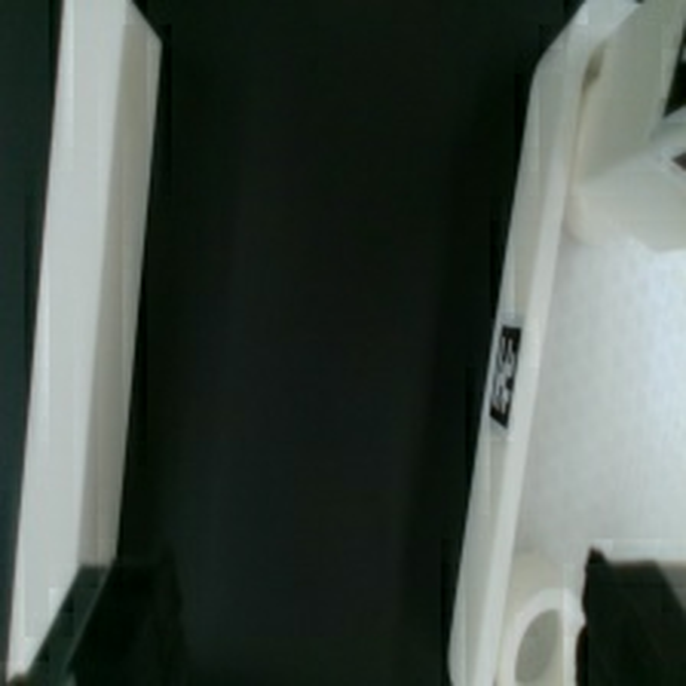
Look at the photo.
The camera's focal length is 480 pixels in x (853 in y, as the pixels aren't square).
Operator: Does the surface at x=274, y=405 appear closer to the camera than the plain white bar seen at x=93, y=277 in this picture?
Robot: No
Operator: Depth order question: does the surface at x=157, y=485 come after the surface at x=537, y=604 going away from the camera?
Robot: Yes
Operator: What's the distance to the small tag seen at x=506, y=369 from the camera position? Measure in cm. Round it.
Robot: 17
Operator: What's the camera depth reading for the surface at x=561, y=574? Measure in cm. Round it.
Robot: 18
